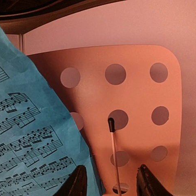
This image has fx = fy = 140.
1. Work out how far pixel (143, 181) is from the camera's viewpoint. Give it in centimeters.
The depth is 7.1 centimeters.
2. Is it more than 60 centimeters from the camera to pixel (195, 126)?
no
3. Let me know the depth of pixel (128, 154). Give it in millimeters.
Around 135 millimeters.
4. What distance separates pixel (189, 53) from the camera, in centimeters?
I'd estimate 38.7 centimeters.
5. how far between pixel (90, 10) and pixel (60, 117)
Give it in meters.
About 0.529 meters, straight-line.
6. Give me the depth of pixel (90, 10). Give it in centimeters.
It's 49.6 centimeters away.
